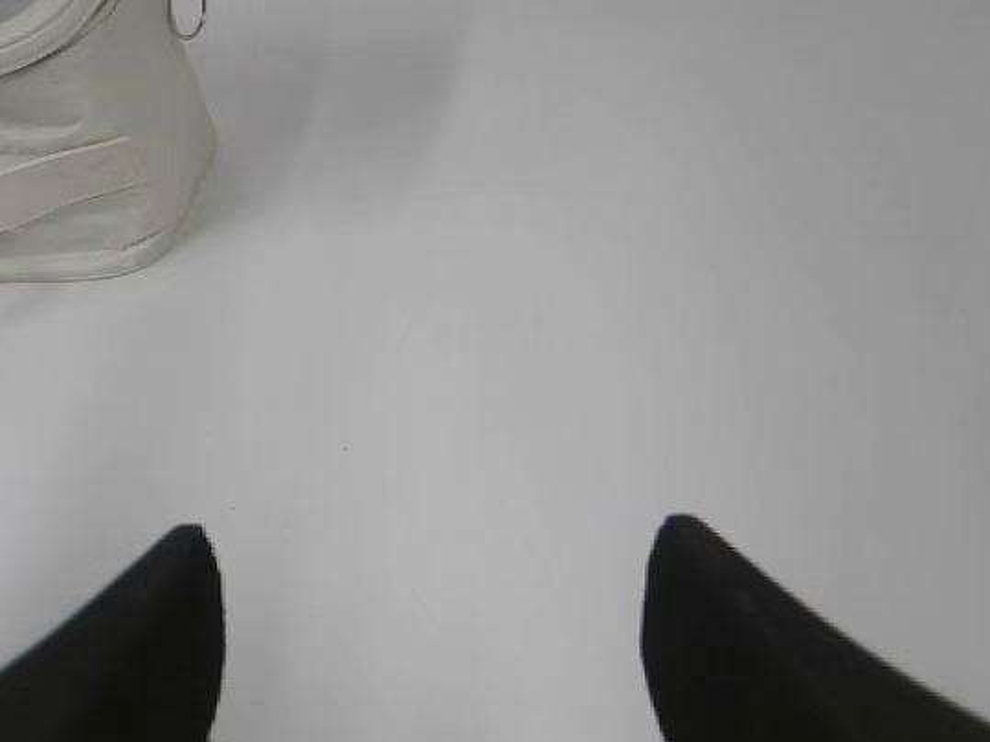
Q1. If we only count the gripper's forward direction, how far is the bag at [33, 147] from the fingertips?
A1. 0.292 m

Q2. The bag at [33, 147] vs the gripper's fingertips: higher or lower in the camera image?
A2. higher

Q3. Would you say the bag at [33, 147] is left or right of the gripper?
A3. left

